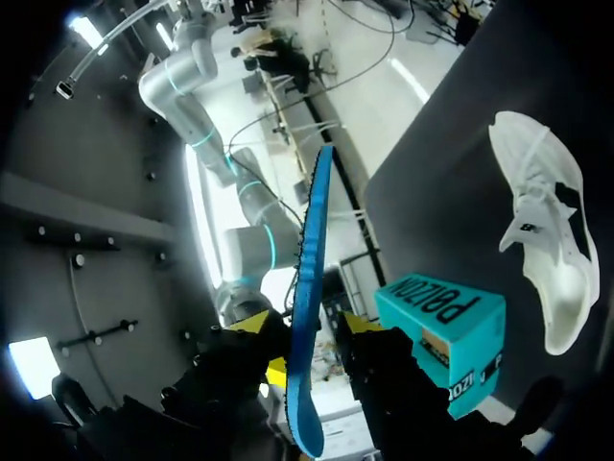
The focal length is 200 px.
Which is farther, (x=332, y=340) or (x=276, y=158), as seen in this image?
(x=276, y=158)

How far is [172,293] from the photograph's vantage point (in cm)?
256.2

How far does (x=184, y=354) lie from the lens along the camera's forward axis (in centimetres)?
226.6

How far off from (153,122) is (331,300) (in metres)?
4.682

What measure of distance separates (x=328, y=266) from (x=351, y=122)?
6.831 ft

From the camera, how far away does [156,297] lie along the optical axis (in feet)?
7.326

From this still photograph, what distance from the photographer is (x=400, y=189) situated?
0.538m

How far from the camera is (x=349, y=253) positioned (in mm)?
3104

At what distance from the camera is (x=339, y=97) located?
7.366ft

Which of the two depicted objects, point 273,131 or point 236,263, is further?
point 273,131

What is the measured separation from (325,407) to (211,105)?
6.274 metres

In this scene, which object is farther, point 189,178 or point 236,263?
point 189,178

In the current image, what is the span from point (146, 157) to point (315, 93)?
324.2 cm

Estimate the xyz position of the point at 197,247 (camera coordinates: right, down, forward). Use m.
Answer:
(-1.777, 0.176, 2.896)

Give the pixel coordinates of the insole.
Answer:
[312,250]

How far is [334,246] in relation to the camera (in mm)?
3105

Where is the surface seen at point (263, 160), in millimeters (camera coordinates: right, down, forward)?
(-764, -1283, 3223)

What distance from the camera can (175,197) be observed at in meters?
2.919

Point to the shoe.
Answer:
(546,239)
